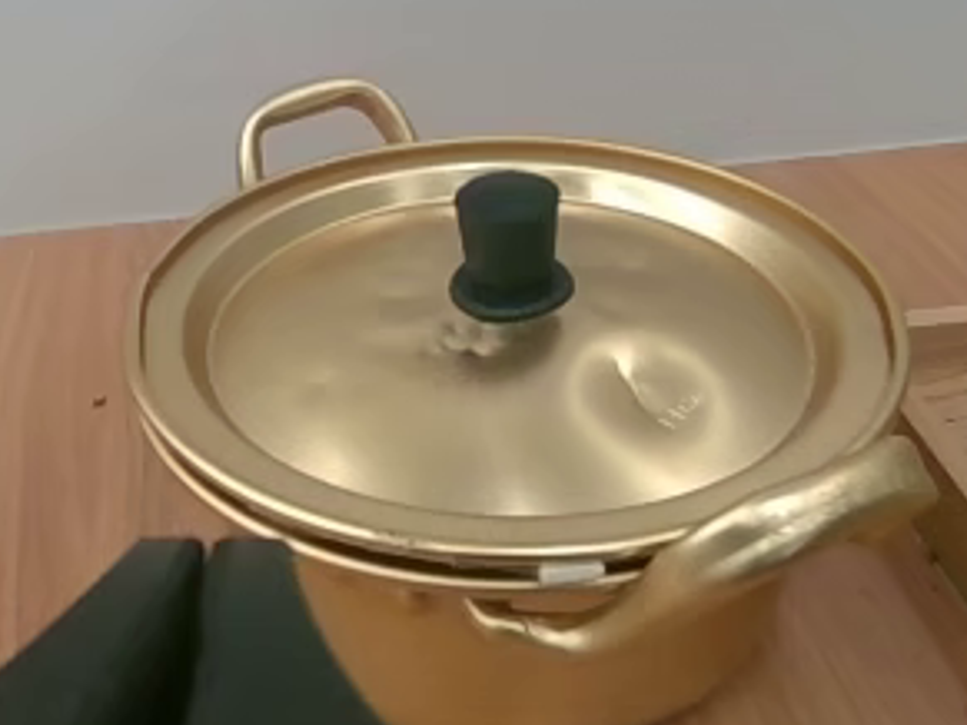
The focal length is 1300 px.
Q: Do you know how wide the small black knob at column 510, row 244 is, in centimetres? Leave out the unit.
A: 2.1
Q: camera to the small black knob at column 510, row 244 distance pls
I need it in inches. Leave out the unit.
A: 10.8
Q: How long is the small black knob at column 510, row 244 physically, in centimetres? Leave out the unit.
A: 3.2
